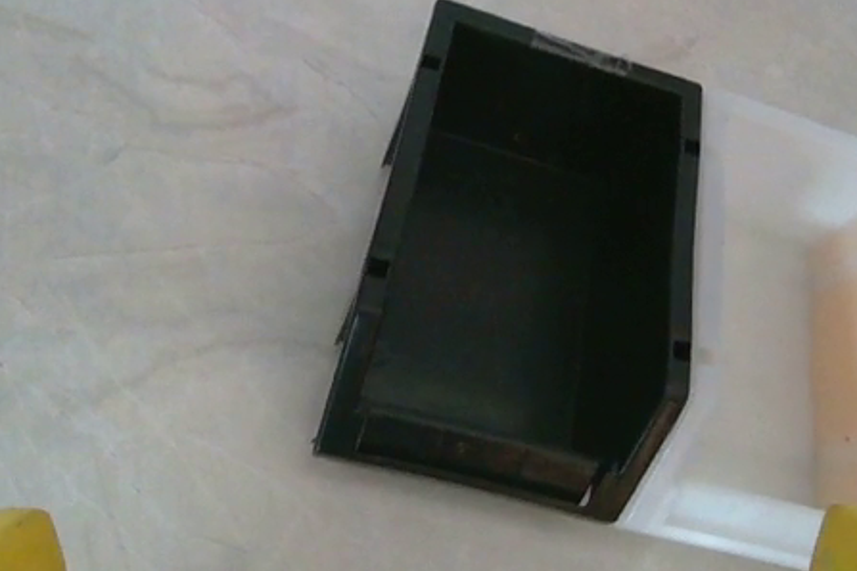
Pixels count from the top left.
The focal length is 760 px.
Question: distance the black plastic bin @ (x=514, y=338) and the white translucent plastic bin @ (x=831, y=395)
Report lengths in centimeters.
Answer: 15.6

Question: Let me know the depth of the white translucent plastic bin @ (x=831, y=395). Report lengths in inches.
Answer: 14.0

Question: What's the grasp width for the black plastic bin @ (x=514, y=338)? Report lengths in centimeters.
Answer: 11.9

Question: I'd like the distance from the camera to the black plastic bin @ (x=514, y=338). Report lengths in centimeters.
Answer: 33.8

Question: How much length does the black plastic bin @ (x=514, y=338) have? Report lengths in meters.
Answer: 0.180

